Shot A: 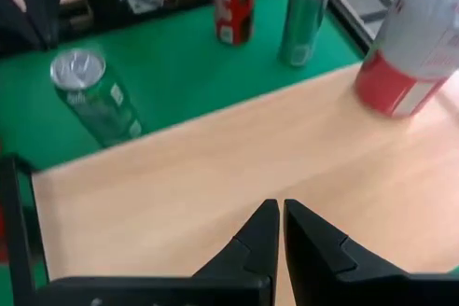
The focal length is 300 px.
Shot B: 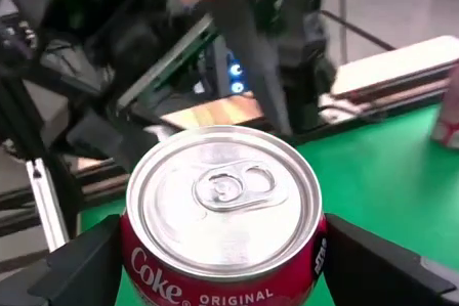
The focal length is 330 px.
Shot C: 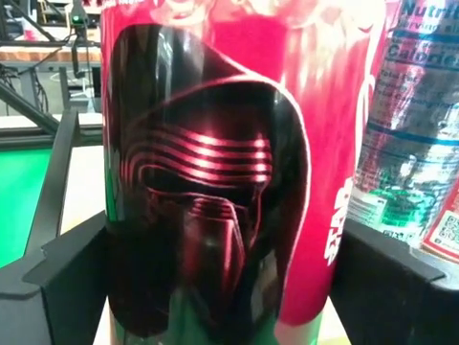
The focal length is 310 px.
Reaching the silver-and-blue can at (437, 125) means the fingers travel 8 centimeters to the right, 3 centimeters up and 2 centimeters forward.
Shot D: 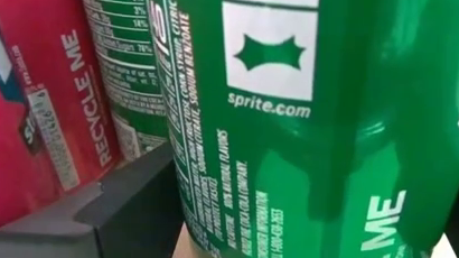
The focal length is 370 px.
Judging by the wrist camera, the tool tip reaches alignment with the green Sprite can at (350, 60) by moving up.
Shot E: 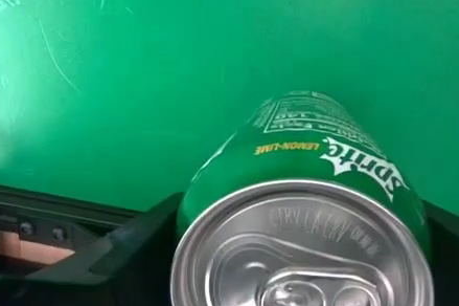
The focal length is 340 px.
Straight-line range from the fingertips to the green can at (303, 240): 4 centimeters.
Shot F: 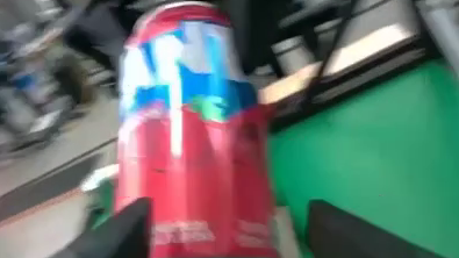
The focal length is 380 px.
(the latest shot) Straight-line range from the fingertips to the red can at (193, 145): 3 centimeters.
